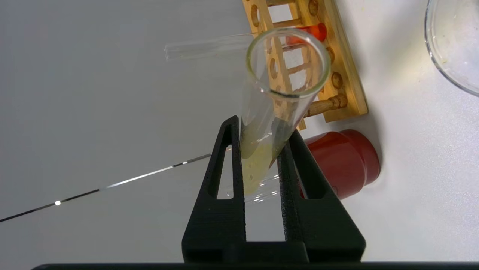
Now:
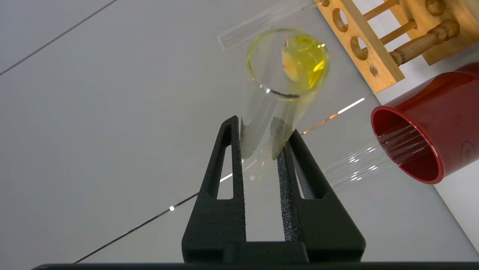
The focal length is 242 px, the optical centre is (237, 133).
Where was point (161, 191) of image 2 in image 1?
[53, 181]
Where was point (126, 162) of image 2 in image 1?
[13, 140]
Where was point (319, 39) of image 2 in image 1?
hidden
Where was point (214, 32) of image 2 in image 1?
[160, 33]
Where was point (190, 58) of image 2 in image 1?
[127, 49]
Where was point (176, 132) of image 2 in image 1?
[90, 120]
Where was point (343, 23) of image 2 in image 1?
[275, 71]
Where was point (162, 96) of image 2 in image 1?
[84, 78]
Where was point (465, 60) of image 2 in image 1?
[347, 126]
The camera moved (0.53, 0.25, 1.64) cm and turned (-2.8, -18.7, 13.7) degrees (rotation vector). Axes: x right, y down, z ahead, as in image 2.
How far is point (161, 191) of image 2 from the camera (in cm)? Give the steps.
In image 1: (53, 181)
Lens distortion: small
Without the rotation = (53, 181) rotated by (2.8, 18.7, -13.7) degrees = (168, 189)
Disparity in x = 168 - 161 = 7 px, too small to triangulate
Depth by eye ≈ 44.4 cm
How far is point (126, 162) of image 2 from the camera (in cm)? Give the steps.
In image 1: (13, 140)
Lens distortion: small
Without the rotation = (13, 140) rotated by (2.8, 18.7, -13.7) degrees = (134, 162)
Disparity in x = 134 - 126 = 8 px, too small to triangulate
Depth by eye ≈ 45.5 cm
